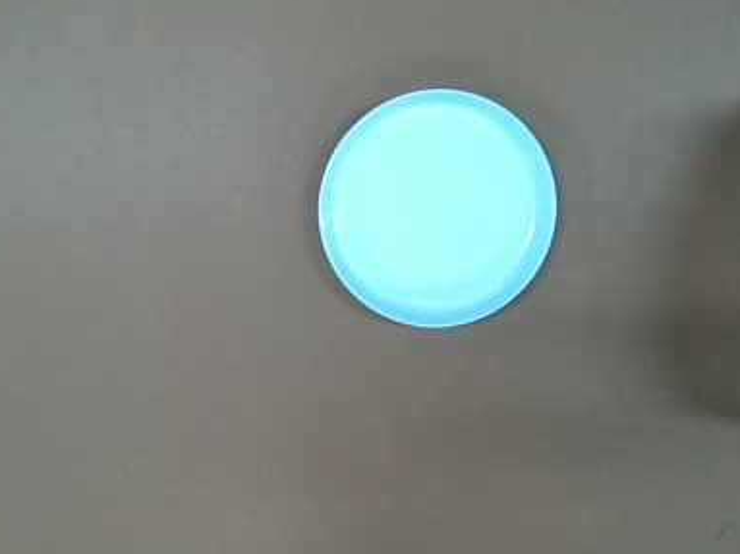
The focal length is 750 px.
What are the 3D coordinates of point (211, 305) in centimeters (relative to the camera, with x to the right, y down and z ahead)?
(-13.4, 2.5, 62.5)

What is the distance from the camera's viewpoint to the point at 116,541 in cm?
64.3

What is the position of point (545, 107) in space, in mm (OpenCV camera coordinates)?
(138, -133, 612)

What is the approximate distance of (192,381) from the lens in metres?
0.630

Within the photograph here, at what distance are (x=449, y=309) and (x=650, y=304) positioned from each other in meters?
0.165

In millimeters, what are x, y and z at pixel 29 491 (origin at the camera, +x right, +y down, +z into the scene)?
(-304, 191, 638)

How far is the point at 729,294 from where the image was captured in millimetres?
625

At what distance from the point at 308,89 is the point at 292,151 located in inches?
1.97

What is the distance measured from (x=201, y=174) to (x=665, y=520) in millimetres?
490

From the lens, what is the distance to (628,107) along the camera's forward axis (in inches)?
24.09

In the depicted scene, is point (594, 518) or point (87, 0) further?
point (594, 518)

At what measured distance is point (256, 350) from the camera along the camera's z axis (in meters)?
0.628

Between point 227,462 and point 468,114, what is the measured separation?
0.352 m

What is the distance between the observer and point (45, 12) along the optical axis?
0.603 m

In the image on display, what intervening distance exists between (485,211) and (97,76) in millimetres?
333

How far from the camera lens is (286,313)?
0.625 metres

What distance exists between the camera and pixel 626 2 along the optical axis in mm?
605

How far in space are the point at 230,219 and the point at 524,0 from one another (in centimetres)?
28.7

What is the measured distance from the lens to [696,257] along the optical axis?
62.2 cm
